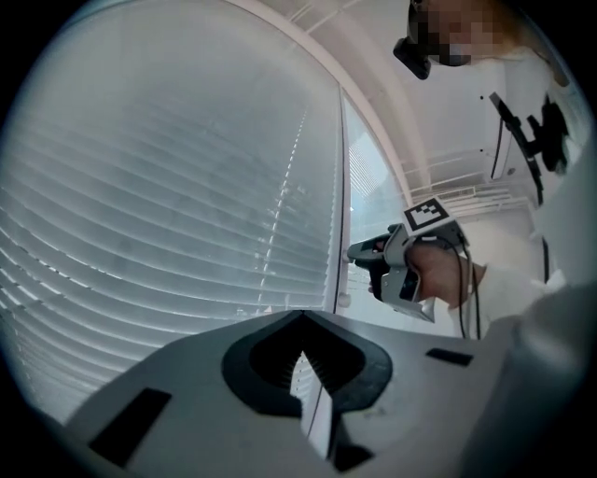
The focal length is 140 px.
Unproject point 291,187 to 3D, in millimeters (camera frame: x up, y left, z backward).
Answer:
(106, 16, -277)

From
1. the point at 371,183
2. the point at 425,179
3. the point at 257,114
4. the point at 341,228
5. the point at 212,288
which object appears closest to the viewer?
the point at 212,288

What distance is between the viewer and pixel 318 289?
0.289m

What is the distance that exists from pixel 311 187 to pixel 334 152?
0.681 ft

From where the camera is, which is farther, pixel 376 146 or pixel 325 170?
pixel 376 146

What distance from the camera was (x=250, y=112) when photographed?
0.217 metres

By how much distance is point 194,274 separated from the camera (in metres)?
0.148

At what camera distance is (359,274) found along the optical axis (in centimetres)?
40.9

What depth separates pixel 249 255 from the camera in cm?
20.4

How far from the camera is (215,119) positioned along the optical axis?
0.171m

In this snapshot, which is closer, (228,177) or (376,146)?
(228,177)

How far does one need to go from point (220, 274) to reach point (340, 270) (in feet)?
0.810

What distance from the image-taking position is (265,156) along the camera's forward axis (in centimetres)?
24.2

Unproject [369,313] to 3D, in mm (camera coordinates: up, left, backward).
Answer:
(-271, -257, -447)

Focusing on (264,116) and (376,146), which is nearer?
(264,116)

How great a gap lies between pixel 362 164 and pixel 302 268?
0.609 meters

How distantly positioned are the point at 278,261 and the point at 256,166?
0.565 feet

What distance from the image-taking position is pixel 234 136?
0.647 feet

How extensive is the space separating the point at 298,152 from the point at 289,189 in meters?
0.109

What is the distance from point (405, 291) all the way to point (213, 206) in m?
0.279

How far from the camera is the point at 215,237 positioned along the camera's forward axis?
0.174 m

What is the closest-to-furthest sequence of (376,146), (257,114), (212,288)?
(212,288), (257,114), (376,146)

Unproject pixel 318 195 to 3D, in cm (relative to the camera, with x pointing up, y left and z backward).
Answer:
(10.5, -4.6, -33.0)
